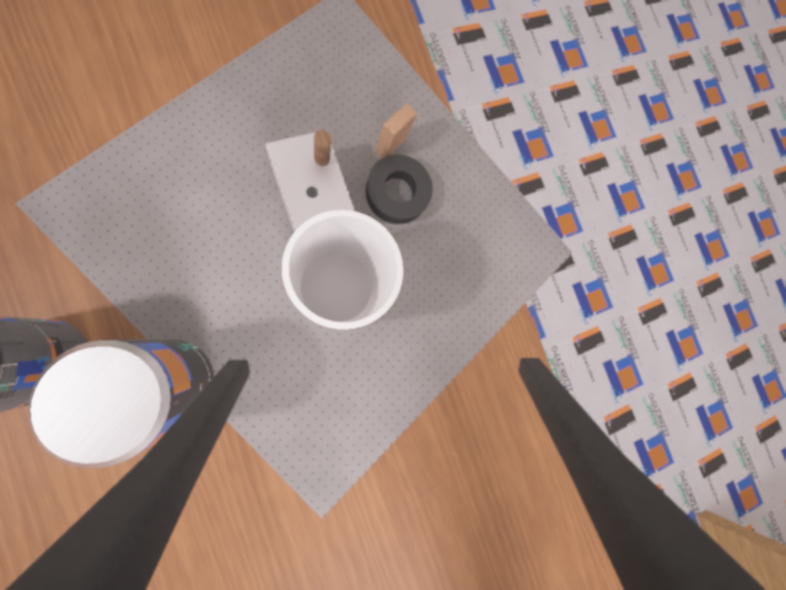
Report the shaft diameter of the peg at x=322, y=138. Roughly 1.4 centimeters
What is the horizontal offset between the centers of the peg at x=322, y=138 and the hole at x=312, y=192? Roughly 3.2 centimeters
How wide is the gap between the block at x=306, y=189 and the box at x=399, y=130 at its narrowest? Roughly 5.1 centimeters
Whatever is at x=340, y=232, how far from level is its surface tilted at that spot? Roughly 88 degrees
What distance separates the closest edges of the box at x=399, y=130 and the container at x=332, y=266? Roughly 10.2 centimeters
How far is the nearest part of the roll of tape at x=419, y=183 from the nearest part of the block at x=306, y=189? Roughly 2.5 centimeters
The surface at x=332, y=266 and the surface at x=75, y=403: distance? Roughly 21.1 centimeters
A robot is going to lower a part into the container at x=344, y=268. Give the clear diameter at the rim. Roughly 7.5 centimeters
